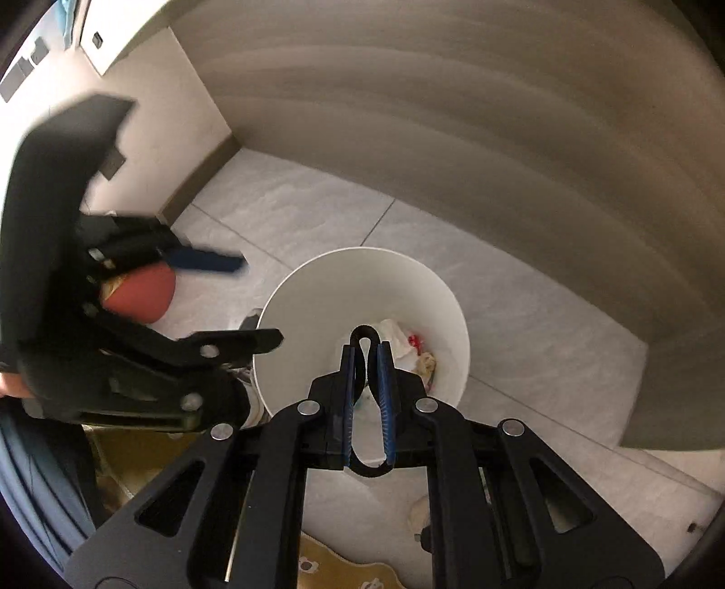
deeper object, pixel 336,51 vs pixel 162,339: pixel 336,51
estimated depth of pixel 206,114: 28 inches
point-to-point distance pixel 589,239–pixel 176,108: 45 inches
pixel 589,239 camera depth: 15 inches
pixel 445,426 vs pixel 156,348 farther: pixel 156,348
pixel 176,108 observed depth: 24 inches
